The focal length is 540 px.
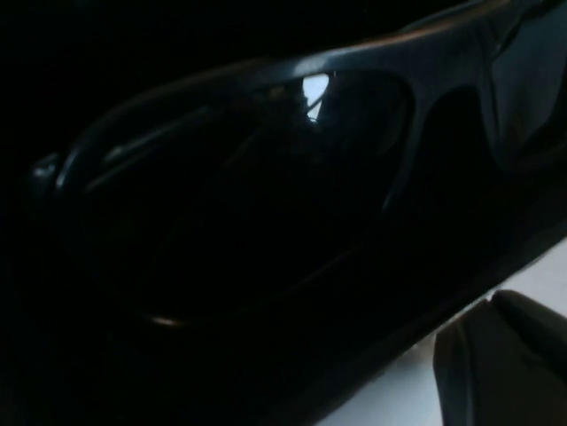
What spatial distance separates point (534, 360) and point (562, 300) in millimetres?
77

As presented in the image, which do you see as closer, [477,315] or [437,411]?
[477,315]

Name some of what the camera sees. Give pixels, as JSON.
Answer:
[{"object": "glasses", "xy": [292, 177]}]

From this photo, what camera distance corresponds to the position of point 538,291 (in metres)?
0.148

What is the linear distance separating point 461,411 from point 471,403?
0.084 ft

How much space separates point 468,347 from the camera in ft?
0.297

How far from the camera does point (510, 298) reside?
0.107 m

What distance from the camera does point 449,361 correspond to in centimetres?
10.6

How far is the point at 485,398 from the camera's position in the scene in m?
0.074

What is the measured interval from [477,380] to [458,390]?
21 mm

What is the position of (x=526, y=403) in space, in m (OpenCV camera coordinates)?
(0.033, 0.024, 0.073)

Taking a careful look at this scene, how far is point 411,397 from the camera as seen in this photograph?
4.99 inches

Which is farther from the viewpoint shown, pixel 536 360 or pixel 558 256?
pixel 558 256

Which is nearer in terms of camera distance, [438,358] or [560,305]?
[438,358]

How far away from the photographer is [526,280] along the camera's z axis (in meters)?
0.146

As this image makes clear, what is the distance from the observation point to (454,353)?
10.1 cm

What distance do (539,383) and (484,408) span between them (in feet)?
0.041

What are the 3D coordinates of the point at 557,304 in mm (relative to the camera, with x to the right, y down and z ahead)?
(77, 22, 151)
